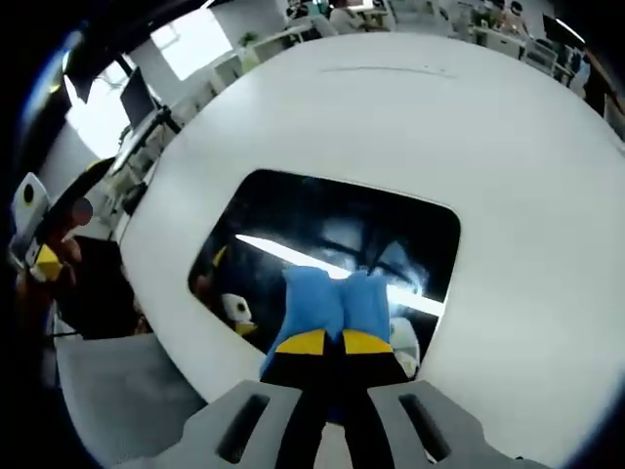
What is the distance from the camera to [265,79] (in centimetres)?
45.1

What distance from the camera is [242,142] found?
0.28 metres

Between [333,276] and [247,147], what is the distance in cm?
23.6

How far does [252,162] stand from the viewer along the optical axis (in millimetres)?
243

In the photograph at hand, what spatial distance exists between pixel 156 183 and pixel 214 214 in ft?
1.05

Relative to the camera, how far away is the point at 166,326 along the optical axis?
174mm

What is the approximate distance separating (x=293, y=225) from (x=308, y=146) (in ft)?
0.36

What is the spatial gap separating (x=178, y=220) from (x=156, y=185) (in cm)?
22.8

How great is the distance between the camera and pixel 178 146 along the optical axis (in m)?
0.42

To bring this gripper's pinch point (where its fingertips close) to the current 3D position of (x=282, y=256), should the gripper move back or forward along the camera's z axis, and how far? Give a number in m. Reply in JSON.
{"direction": "forward", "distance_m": 0.036}

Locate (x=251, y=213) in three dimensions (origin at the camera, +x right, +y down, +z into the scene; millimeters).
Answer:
(-72, -25, 196)

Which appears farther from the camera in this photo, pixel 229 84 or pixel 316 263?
pixel 229 84

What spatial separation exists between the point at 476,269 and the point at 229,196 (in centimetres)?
25.7

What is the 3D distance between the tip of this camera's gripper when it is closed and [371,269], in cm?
4.2

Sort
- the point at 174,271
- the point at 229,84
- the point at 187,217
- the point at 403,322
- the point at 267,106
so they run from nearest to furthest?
the point at 403,322
the point at 174,271
the point at 187,217
the point at 267,106
the point at 229,84

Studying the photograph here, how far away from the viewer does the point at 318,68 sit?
375 millimetres

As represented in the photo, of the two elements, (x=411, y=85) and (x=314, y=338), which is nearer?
(x=314, y=338)

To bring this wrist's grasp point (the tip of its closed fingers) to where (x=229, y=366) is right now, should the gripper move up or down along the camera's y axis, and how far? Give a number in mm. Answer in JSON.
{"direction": "down", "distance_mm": 53}

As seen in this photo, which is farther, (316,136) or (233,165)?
(233,165)

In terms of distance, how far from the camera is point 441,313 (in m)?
0.11

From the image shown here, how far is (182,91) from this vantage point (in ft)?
8.87

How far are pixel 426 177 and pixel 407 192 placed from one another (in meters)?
0.03

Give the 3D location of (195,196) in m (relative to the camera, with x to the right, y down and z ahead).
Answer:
(-0.186, -0.061, 0.255)

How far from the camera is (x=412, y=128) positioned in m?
0.20

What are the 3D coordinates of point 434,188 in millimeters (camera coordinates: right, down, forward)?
(96, -44, 156)

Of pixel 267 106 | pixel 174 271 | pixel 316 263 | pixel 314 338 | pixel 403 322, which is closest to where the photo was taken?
pixel 314 338

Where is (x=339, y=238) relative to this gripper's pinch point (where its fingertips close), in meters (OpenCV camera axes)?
(0.001, -0.055, 0.028)
